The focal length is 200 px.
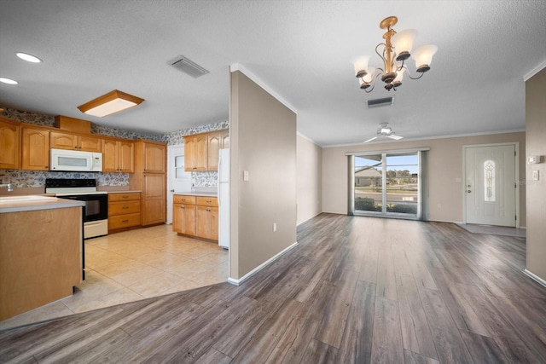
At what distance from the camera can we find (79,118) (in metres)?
4.22

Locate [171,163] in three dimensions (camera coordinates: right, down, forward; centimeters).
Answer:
(-286, -53, 566)

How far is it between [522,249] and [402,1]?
183 inches

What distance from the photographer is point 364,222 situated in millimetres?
5879

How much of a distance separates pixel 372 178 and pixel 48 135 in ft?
27.1

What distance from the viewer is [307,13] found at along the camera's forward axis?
1560mm

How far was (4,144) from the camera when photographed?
3350 mm

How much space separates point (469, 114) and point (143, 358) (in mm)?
6012

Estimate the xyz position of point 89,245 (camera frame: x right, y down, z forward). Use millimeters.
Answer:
(-3436, 1180, 3744)

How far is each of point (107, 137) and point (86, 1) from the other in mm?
4044

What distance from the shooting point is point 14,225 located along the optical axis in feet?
5.78

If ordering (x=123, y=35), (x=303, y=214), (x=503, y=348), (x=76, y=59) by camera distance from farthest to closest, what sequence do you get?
1. (x=303, y=214)
2. (x=76, y=59)
3. (x=123, y=35)
4. (x=503, y=348)

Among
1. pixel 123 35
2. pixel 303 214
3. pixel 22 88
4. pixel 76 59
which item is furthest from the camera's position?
pixel 303 214

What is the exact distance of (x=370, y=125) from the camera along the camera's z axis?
4.74 metres

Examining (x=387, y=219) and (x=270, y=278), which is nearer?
(x=270, y=278)

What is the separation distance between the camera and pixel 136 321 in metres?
1.73

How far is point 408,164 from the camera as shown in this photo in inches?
248

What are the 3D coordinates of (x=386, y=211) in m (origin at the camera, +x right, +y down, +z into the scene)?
(3.70, 0.97, 6.52)

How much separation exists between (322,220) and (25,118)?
706cm

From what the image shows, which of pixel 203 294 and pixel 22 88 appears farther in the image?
pixel 22 88

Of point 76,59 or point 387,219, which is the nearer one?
point 76,59

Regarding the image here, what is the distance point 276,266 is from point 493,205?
6.35 meters

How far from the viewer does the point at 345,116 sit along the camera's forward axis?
4.08 meters
